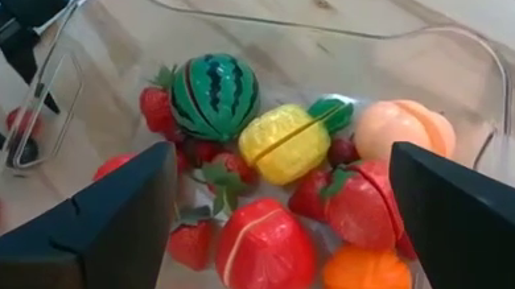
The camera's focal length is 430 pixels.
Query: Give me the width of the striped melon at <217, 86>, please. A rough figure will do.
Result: ~6 cm
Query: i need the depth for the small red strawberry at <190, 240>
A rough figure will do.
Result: ~27 cm
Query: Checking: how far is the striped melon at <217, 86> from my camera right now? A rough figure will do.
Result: ~28 cm
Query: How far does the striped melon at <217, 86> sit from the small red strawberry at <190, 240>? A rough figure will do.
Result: ~10 cm
